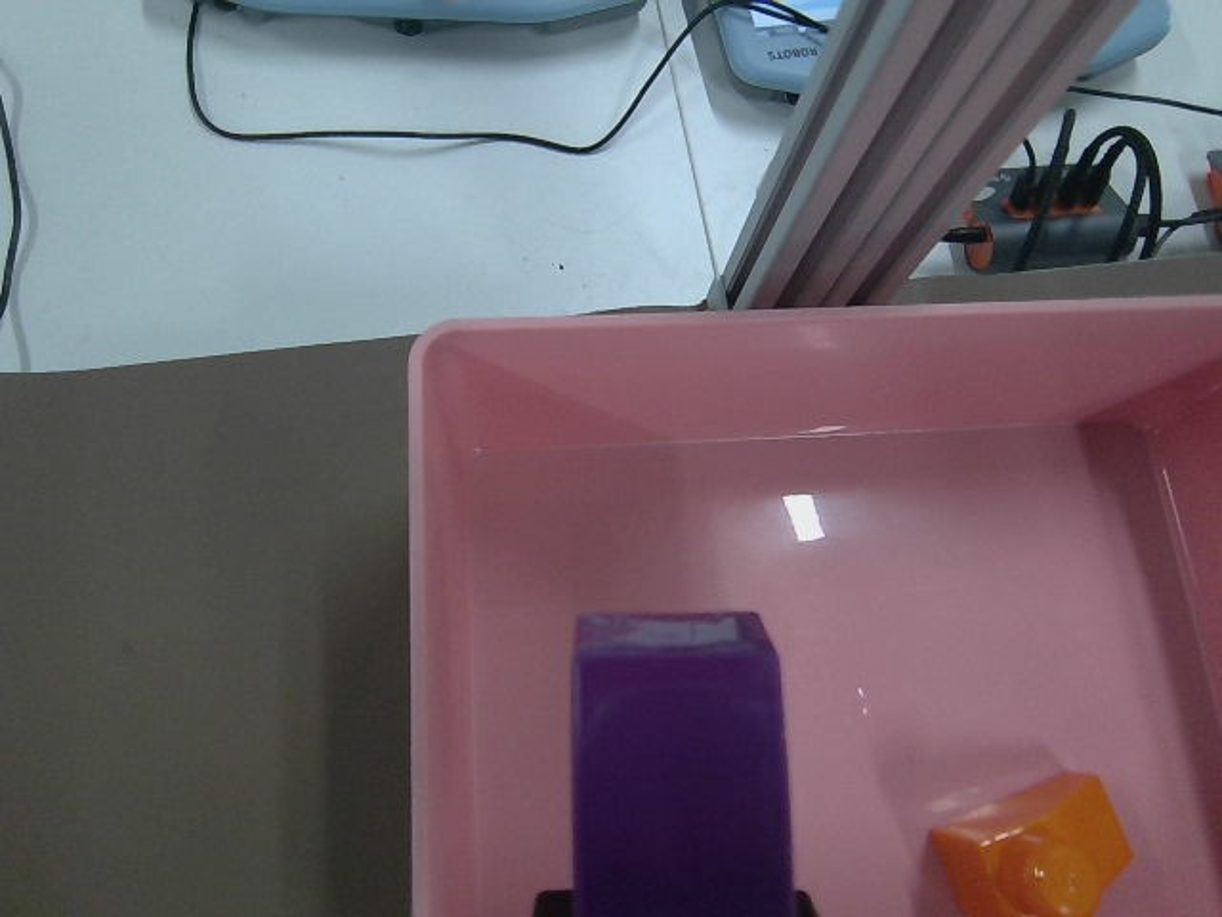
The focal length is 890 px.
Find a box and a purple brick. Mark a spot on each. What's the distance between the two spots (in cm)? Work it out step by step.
Box: pixel (438, 633), depth ≈ 26.5 cm
Purple brick: pixel (680, 753), depth ≈ 13.1 cm
Gap in the image plane ≈ 6.2 cm
Depth gap = 26.5 - 13.1 = 13.4 cm
Straight-line distance = sqrt(gap in the image plane^2 + depth gap^2) = sqrt(6.2^2 + 13.4^2) = 14.8 cm
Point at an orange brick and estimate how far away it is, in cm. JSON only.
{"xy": [1033, 860], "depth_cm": 29.6}
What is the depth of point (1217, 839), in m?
0.346
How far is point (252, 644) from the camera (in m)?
0.337
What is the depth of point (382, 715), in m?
0.332
